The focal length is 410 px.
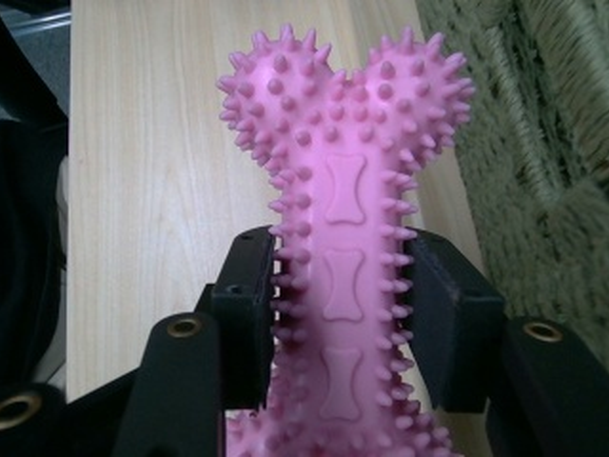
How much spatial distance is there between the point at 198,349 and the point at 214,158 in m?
0.208

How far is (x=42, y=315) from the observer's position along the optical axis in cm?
31.1

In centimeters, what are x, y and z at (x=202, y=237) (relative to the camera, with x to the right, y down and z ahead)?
(-6.0, 0.5, 24.2)

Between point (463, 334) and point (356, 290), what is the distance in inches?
0.76

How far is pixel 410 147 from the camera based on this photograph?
0.081 metres

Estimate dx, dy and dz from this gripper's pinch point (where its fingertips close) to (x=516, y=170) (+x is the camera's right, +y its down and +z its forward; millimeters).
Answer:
(78, -32, 54)

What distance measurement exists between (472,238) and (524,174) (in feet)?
0.219

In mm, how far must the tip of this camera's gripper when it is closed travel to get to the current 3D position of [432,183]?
142

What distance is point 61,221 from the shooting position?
34.2cm

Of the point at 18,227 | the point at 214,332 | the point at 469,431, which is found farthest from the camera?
the point at 18,227

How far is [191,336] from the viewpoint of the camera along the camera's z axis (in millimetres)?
63

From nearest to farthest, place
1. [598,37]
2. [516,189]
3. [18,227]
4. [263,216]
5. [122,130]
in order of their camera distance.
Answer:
[598,37], [516,189], [263,216], [122,130], [18,227]

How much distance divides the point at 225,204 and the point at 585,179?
179 millimetres

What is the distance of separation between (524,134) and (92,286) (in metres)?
0.236

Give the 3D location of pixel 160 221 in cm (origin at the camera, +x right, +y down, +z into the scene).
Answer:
(-8.7, -0.4, 24.8)

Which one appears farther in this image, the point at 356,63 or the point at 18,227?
the point at 18,227

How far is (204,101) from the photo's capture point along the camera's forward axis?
0.267 metres

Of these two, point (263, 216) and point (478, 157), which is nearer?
point (478, 157)

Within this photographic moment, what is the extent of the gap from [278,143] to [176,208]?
18.3 centimetres

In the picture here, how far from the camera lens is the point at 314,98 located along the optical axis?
0.080 m

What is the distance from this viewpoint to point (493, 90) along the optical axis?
18.0cm

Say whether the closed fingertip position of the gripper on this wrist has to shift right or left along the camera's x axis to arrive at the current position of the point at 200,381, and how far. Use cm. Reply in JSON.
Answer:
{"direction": "left", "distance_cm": 2.0}

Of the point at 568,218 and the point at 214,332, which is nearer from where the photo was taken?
the point at 214,332

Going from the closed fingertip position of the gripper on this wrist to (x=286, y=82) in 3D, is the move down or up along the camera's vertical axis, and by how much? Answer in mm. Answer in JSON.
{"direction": "up", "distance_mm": 36}

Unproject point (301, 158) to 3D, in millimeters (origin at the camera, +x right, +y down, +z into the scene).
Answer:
(-1, -13, 80)

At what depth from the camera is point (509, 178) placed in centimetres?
17.5

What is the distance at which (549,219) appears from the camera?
0.148 meters
